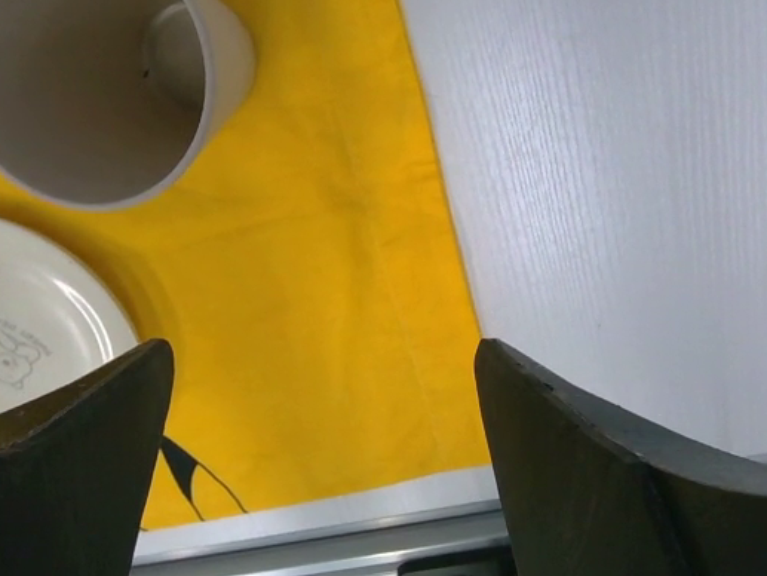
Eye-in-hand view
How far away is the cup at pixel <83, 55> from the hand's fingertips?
0.176 m.
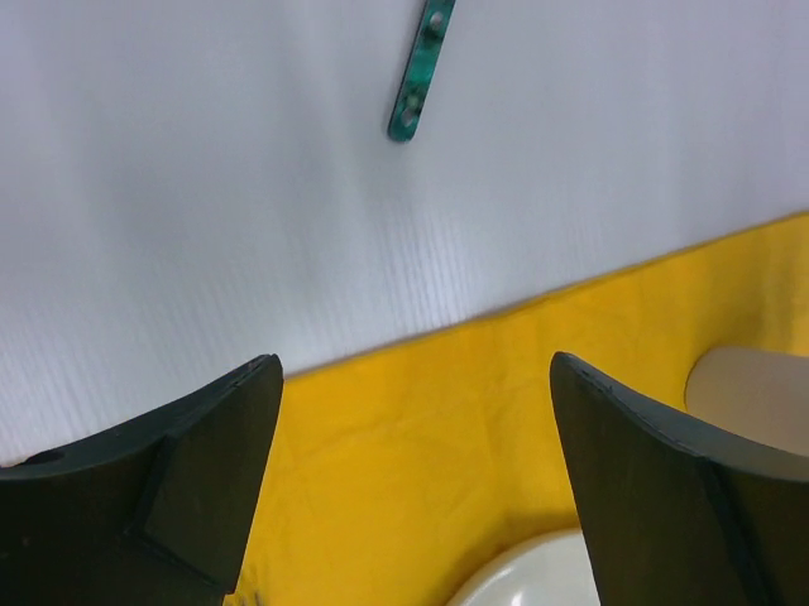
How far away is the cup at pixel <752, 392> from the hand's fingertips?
0.250 m.
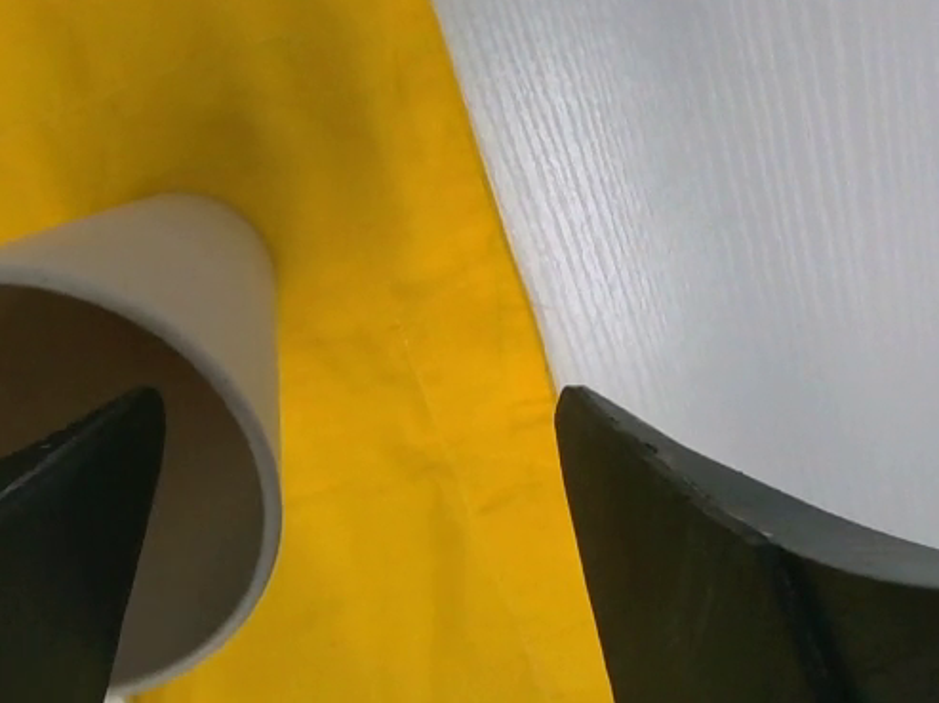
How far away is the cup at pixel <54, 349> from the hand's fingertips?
0.106 m.
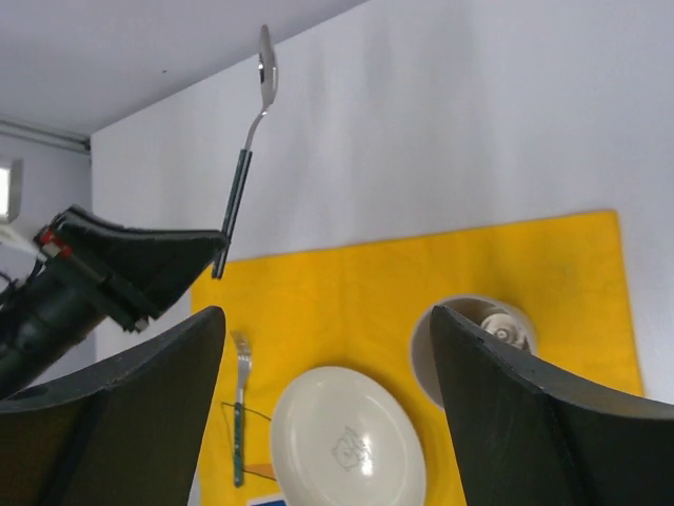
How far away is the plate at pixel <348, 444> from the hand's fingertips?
0.376 m.
